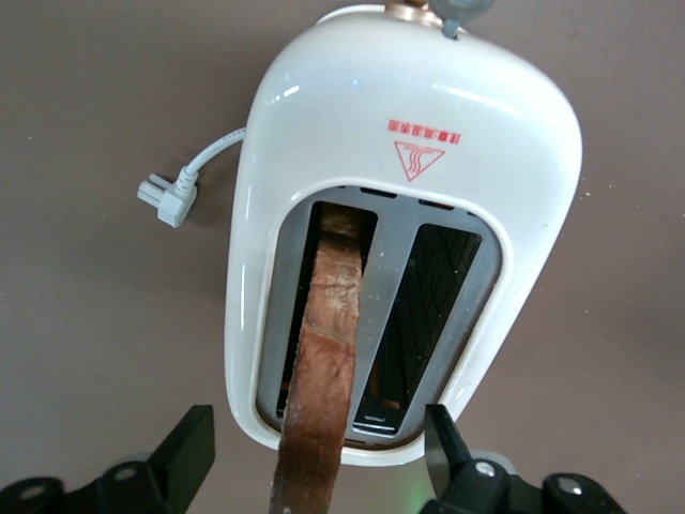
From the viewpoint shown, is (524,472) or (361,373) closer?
(361,373)

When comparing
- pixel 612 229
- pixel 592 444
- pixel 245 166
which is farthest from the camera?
pixel 592 444

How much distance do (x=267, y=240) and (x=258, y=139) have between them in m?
0.04

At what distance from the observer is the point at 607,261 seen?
345mm

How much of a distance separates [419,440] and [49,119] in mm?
334

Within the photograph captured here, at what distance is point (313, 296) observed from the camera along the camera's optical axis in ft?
0.47

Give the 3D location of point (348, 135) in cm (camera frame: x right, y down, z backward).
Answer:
(0.1, -4.1, -13.6)

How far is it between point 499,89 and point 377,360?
0.13 metres

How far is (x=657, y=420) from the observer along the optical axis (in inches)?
17.50

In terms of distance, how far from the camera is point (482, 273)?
167mm

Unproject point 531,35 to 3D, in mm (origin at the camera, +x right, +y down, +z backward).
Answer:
(117, -143, -261)

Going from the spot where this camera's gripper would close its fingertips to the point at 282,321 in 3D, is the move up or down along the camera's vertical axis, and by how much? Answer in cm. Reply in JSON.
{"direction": "up", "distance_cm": 3.5}

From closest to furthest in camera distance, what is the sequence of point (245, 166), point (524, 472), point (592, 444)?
point (245, 166) < point (592, 444) < point (524, 472)

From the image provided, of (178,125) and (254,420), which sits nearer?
(254,420)

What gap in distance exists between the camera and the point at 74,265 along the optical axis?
36.9 cm

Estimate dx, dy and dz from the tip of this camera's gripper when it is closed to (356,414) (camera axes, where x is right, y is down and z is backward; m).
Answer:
(0.016, 0.021, -0.061)

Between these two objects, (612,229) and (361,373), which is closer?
(361,373)

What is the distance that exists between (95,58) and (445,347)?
292mm

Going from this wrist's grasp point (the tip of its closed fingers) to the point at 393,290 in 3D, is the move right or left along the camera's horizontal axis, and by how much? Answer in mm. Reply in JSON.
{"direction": "right", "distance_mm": 30}

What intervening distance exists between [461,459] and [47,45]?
34.5cm

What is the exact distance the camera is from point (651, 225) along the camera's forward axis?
0.33 m

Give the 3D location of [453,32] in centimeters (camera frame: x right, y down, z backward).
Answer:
(3.6, -7.7, -13.8)

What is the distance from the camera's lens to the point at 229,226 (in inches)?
13.41

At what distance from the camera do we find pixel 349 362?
0.425 ft

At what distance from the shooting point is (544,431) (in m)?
0.46

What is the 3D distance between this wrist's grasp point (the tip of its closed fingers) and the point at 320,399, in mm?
49
